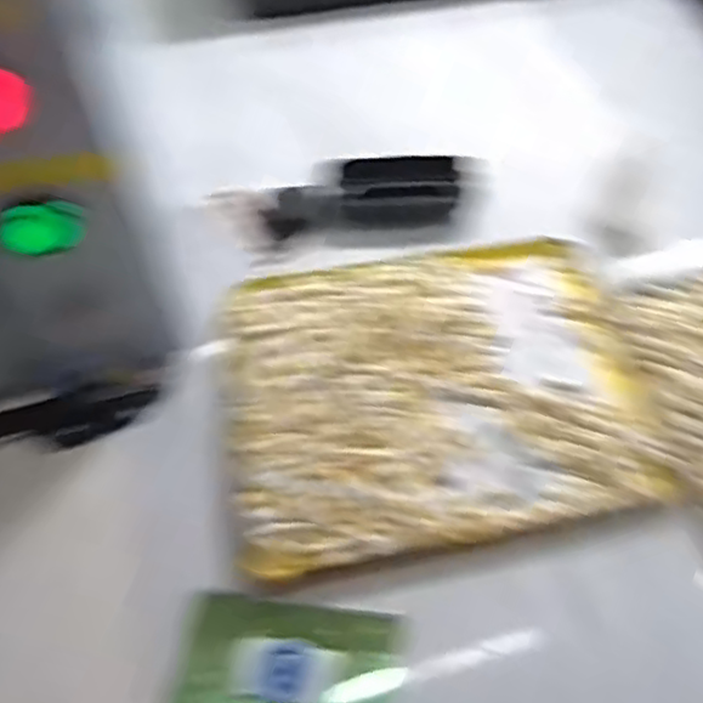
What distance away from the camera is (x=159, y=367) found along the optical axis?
468 mm

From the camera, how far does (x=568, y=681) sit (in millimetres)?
354

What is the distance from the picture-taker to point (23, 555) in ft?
1.376

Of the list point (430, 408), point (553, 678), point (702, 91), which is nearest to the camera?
point (553, 678)

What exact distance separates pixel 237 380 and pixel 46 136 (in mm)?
180

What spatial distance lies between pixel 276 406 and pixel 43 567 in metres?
0.141

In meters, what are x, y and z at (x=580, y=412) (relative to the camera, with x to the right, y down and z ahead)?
(0.136, 0.036, 0.430)

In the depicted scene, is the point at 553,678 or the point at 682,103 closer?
the point at 553,678

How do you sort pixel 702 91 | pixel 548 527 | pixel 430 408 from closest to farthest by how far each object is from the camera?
pixel 548 527
pixel 430 408
pixel 702 91

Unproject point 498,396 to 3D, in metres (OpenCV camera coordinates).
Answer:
(0.090, 0.027, 0.447)

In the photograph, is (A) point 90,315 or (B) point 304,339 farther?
(B) point 304,339

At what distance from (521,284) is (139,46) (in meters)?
0.377

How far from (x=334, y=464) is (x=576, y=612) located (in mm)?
146

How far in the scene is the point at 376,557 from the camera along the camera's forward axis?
15.57 inches

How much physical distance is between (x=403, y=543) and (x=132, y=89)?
1.335ft

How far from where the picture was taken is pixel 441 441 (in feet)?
1.414

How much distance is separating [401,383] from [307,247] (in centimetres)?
14.4

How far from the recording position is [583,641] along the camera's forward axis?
363 millimetres

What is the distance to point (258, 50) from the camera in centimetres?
68.5

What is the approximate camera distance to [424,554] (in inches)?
15.58

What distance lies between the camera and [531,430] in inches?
16.84

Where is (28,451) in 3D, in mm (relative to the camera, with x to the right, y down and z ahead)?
(-178, 54, 446)

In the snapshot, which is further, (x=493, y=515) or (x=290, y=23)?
(x=290, y=23)
